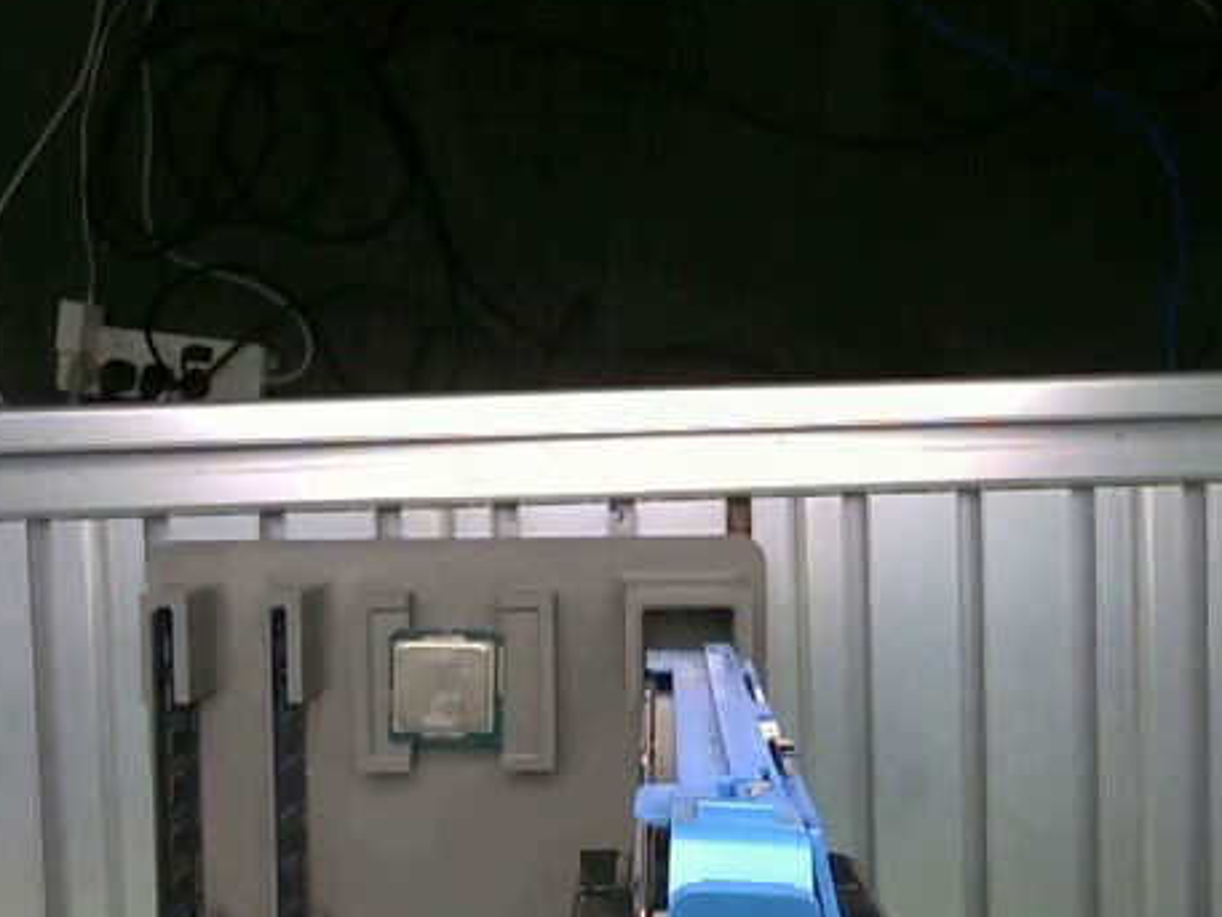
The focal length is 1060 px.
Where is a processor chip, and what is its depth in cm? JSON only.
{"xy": [442, 669], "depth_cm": 34.3}
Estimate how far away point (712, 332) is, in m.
1.196
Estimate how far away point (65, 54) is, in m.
1.184
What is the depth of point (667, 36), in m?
1.182
